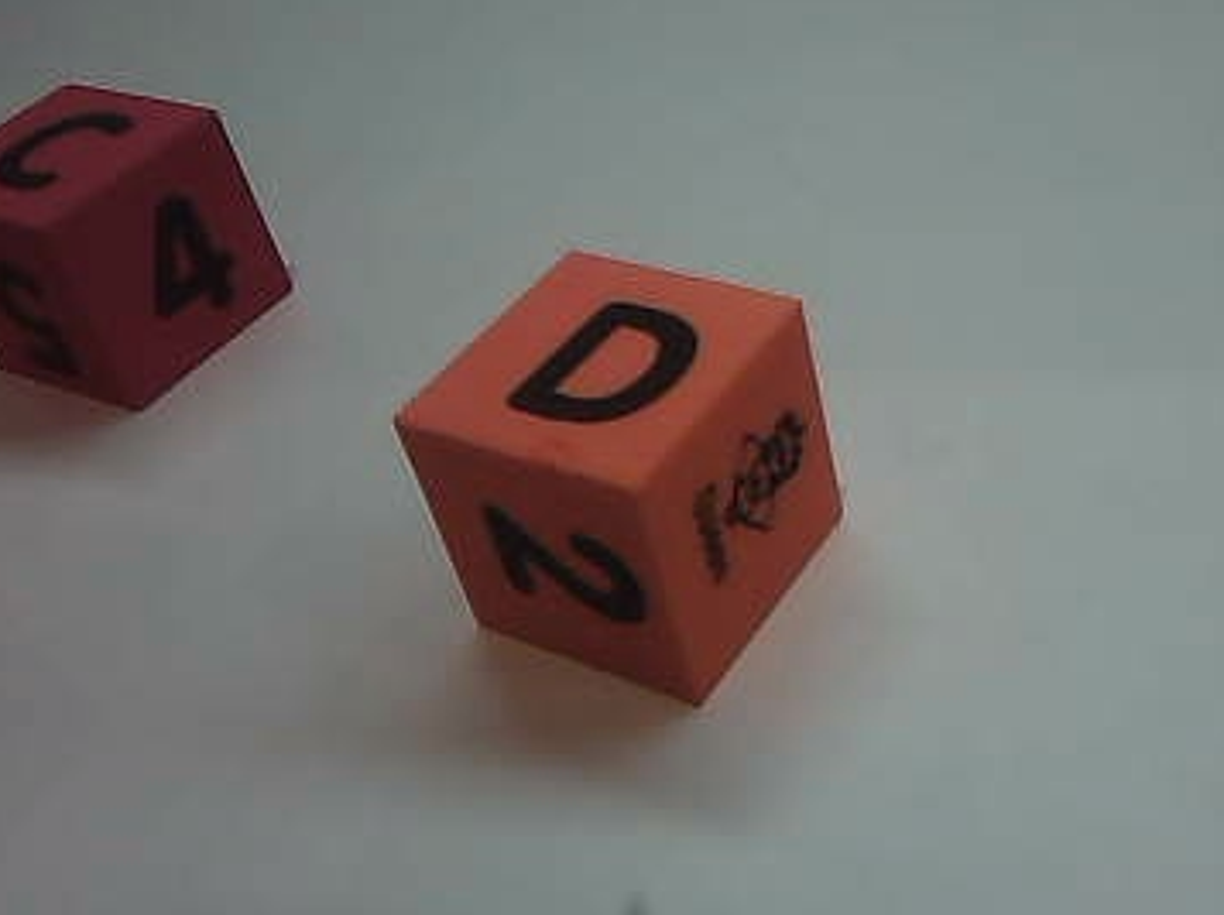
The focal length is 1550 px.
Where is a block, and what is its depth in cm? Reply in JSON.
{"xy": [622, 450], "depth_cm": 24.1}
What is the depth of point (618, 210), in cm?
39.4
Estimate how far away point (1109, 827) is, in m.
0.236
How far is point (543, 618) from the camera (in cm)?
27.4
